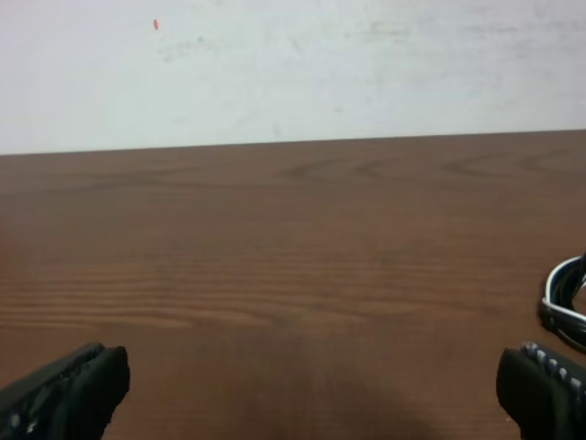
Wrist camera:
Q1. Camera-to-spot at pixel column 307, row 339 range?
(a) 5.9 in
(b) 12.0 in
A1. (b) 12.0 in

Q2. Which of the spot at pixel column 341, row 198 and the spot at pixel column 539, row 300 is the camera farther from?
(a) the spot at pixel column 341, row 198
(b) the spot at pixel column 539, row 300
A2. (a) the spot at pixel column 341, row 198

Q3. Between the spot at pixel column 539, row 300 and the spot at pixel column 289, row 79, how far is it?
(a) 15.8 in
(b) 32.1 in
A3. (a) 15.8 in

